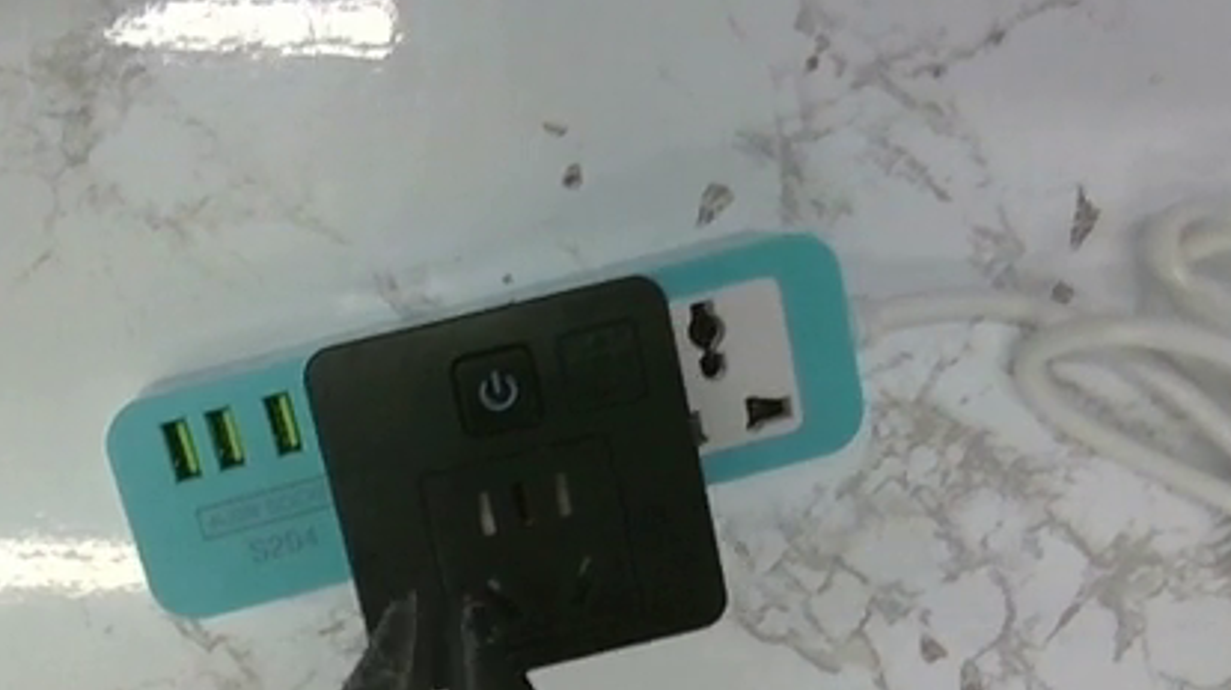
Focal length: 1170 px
Would the robot find the black cube socket too wide for its fingers, which open to 2 cm? (Y/N) -> Y
Seen from the wrist camera, is moving the teal power strip toward the black cube socket a move to the right or to the left? -> right
